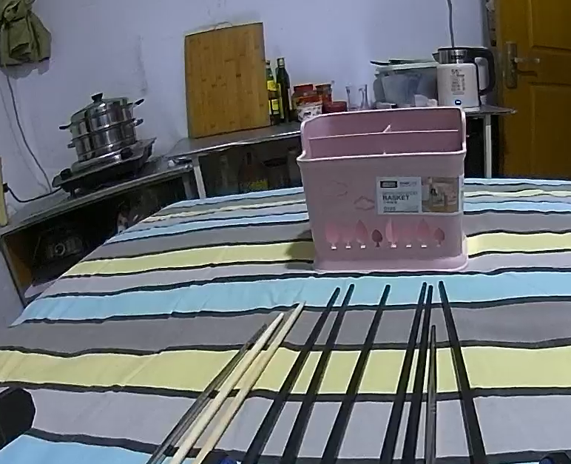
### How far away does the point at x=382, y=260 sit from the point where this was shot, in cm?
41.3 centimetres.

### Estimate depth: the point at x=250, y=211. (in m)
0.679 metres.

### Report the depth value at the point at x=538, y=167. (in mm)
1664 millimetres.

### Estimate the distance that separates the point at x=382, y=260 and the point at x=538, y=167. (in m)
1.588 metres.

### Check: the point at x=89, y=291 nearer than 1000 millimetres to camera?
Yes.

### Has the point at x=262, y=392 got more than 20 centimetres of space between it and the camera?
Yes.

